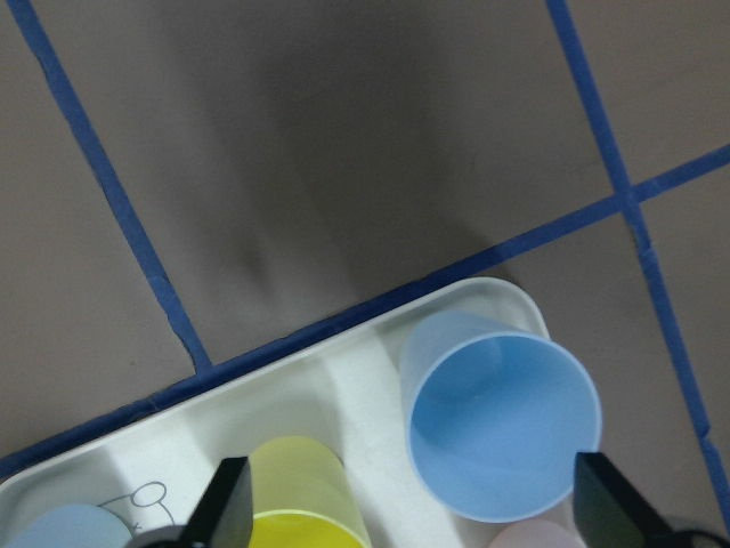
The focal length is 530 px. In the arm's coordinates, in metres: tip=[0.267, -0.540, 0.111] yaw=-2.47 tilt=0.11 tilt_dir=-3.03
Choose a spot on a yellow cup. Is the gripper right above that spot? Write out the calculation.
Yellow cup: pixel (299, 497)
Where the gripper would land: (373, 356)
Error right in the image ≈ -0.036 m
Error up in the image ≈ -0.034 m
Image right, in the arm's axes = (cos(yaw), sin(yaw)) = (cos(-2.47), sin(-2.47)) = (-0.783, -0.622)
Image up, in the arm's axes = (-sin(yaw), cos(yaw)) = (0.622, -0.783)
Move = error right × image right + error up × image up = -0.036 × (-0.783, -0.622) + (-0.034) × (0.622, -0.783) = (0.007, 0.049) m
New position = tip + move = (0.267, -0.540) + (0.007, 0.049) = (0.274, -0.491) m
Distance to move = √(0.007² + 0.049²) = 0.049 m
Lined up (within 0.02 m)? 0.049 ≥ 0.02, so no
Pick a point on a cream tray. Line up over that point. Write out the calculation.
Cream tray: pixel (343, 378)
Where the gripper would land: (373, 356)
Error right in the image ≈ -0.015 m
Error up in the image ≈ -0.011 m
Image right, in the arm's axes = (cos(yaw), sin(yaw)) = (cos(-2.47), sin(-2.47)) = (-0.783, -0.622)
Image up, in the arm's axes = (-sin(yaw), cos(yaw)) = (0.622, -0.783)
Move = error right × image right + error up × image up = -0.015 × (-0.783, -0.622) + (-0.011) × (0.622, -0.783) = (0.005, 0.018) m
New position = tip + move = (0.267, -0.540) + (0.005, 0.018) = (0.272, -0.522) m
Distance to move = √(0.005² + 0.018²) = 0.019 m
Lined up before moving (within 0.02 m)? 0.019 < 0.02, so yes
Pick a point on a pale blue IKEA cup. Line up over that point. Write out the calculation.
Pale blue IKEA cup: pixel (502, 424)
Where the gripper would land: (373, 356)
Error right in the image ≈ 0.058 m
Error up in the image ≈ -0.027 m
Image right, in the arm's axes = (cos(yaw), sin(yaw)) = (cos(-2.47), sin(-2.47)) = (-0.783, -0.622)
Image up, in the arm's axes = (-sin(yaw), cos(yaw)) = (0.622, -0.783)
Move = error right × image right + error up × image up = 0.058 × (-0.783, -0.622) + (-0.027) × (0.622, -0.783) = (-0.062, -0.015) m
New position = tip + move = (0.267, -0.540) + (-0.062, -0.015) = (0.205, -0.555) m
Distance to move = √((-0.062)² + (-0.015)²) = 0.064 m
Lined up before moving (within 0.02 m)? 0.064 ≥ 0.02, so no
